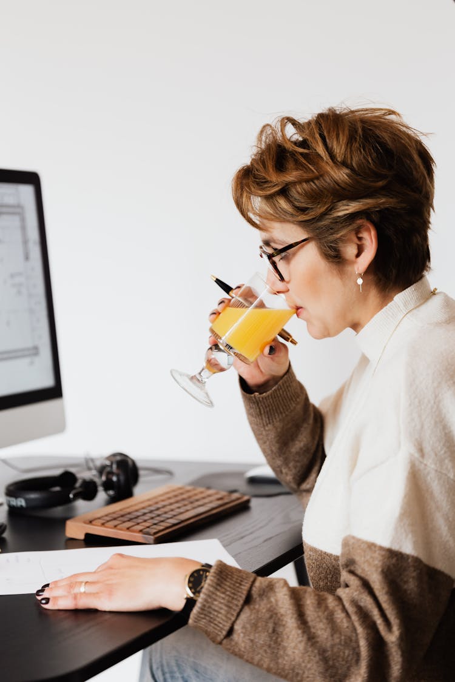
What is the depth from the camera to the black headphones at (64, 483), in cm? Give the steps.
Edges: (7, 507), (139, 471)
Real span across the view ≈ 25.6 cm
Span in the image = √((139 - 7)² + (507 - 471)²) = 137 px
Focal length ≈ 790 px
Depth = focal length × real span / span in the image = 790 × 25.6 / 137 = 147.6 cm
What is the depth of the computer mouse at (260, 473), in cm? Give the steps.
Edges: (244, 476), (277, 477)
Real span across the view ≈ 6.7 cm
Span in the image = √((277 - 244)² + (477 - 476)²) = 33 px
Depth = focal length × real span / span in the image = 790 × 6.7 / 33 = 160.4 cm
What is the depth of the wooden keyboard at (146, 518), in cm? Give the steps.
Edges: (76, 539), (228, 492)
Real span across the view ≈ 26.7 cm
Span in the image = √((228 - 76)² + (539 - 492)²) = 159 px
Depth = focal length × real span / span in the image = 790 × 26.7 / 159 = 132.7 cm
